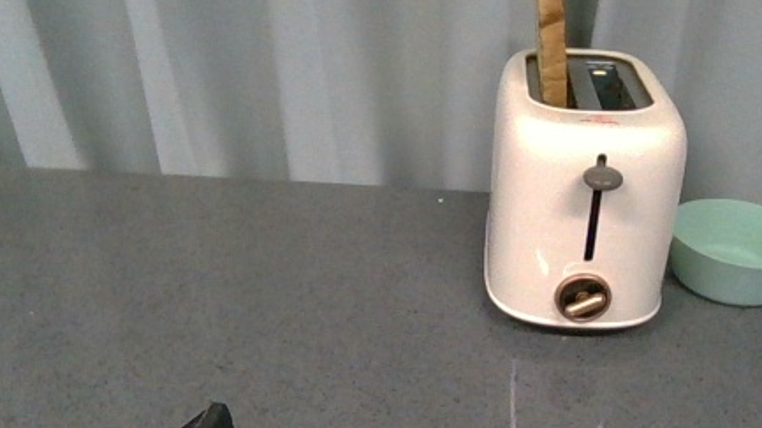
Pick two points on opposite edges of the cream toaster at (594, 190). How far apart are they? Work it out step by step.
True span ≈ 12.7 cm
Opposite edges: (492, 181), (677, 198)
Apparent span = √((677 - 492)² + (198 - 181)²) = 186 px
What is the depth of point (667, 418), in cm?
45.8
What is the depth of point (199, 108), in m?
0.719
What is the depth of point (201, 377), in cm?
48.2
